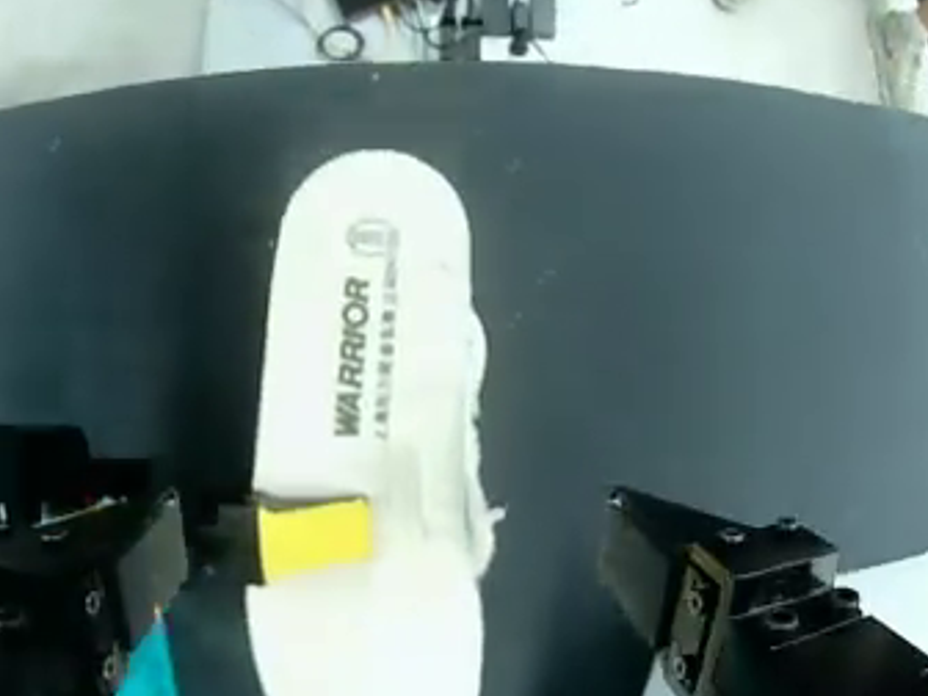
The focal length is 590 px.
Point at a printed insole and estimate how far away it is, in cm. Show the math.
Location: (363, 647)
Opposite edges: (254, 467), (478, 480)
Apparent size = √((478 - 254)² + (480 - 467)²) = 224 px
Real size ≈ 7.5 cm
Distance from the camera = focal length × real size / apparent size = 590 × 7.5 / 224 = 19.8 cm
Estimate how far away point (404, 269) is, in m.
0.193
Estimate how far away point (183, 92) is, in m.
0.344
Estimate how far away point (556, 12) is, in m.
0.904
